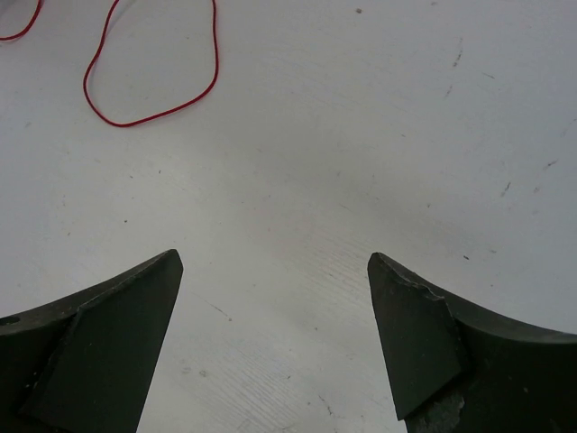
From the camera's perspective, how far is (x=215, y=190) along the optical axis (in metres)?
0.331

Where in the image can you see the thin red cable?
[135, 123]

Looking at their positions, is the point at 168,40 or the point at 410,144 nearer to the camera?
the point at 410,144

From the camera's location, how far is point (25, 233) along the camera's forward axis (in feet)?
1.147

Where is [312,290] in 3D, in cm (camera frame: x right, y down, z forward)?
(2.0, 5.7, 29.5)

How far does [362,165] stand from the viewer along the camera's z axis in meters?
0.316

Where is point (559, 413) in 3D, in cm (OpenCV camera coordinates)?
(4.1, 2.9, 5.3)

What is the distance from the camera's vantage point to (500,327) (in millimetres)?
74

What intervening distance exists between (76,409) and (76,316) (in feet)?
0.068

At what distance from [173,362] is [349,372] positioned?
14.6cm

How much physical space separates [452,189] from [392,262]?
0.198 metres

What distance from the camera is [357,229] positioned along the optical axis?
30.2 cm

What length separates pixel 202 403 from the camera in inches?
11.17

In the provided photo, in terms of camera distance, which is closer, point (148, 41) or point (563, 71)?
point (563, 71)

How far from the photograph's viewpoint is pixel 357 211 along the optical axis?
12.06 inches

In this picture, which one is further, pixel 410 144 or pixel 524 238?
pixel 410 144

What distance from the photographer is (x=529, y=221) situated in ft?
0.930

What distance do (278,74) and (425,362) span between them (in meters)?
0.323
